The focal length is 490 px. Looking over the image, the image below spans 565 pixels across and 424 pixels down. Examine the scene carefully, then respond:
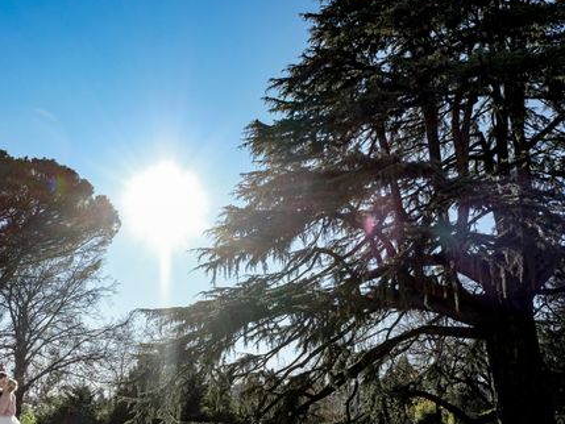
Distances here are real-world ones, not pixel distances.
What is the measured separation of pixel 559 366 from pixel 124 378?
1121 cm

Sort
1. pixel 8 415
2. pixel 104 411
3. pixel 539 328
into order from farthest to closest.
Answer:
pixel 539 328, pixel 104 411, pixel 8 415

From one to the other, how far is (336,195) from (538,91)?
580 centimetres

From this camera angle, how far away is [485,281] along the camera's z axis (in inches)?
427

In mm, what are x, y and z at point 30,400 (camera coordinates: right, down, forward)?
(-13515, 10158, 25778)

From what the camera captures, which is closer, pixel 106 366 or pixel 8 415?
pixel 8 415

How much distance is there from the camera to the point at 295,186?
33.1 feet

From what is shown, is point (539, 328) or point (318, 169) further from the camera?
point (539, 328)

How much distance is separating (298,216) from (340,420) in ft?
17.0

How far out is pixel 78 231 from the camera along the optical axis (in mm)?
20221

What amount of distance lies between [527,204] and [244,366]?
239 inches

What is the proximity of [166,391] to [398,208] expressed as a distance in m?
5.98

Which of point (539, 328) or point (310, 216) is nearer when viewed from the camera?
point (310, 216)

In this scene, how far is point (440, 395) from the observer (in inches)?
523

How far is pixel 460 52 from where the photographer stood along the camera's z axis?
463 inches

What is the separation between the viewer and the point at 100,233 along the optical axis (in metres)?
21.5

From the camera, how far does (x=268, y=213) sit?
1014 centimetres

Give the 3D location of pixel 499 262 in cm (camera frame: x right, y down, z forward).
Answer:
(353, 83, 799)

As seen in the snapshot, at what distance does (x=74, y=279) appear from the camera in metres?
23.2

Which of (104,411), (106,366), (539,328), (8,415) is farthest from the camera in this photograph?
(106,366)

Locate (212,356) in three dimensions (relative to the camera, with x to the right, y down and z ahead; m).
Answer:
(-1.32, 2.72, 9.14)

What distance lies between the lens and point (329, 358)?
10813 mm

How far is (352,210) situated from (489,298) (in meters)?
3.75
